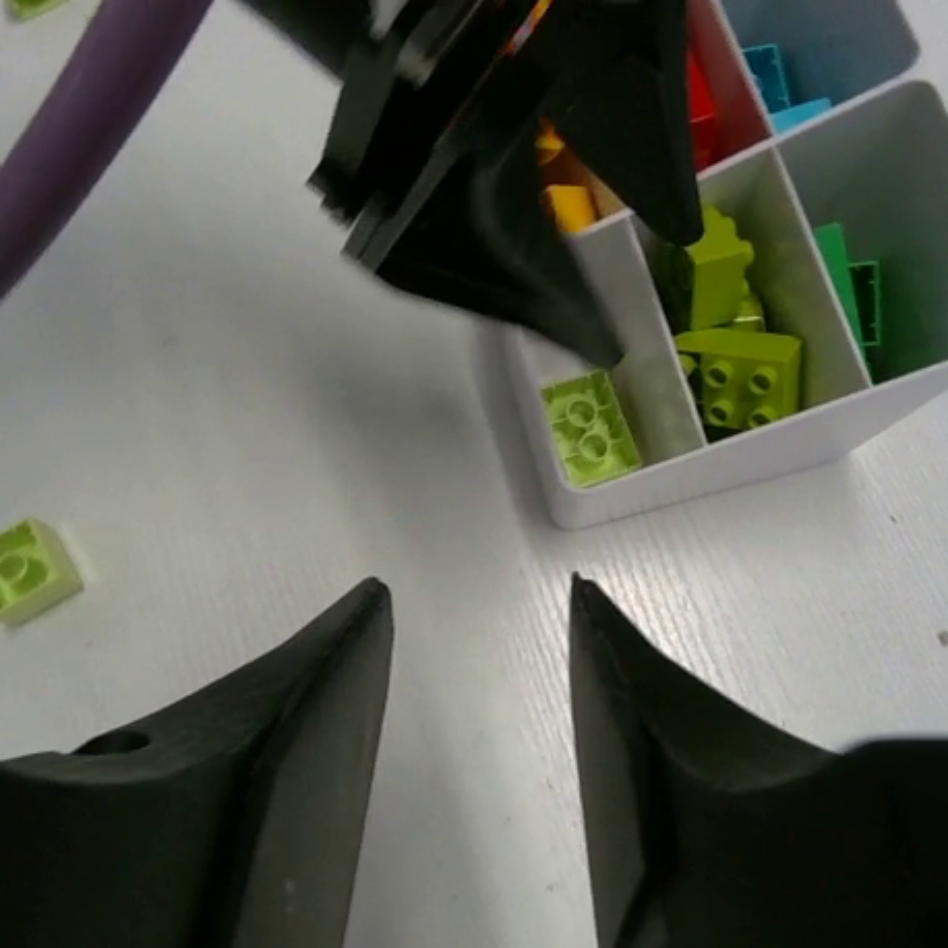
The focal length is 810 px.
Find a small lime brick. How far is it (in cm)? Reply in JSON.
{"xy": [23, 574], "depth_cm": 33.1}
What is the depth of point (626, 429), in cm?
33.9
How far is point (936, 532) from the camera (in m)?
0.361
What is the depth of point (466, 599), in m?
0.352
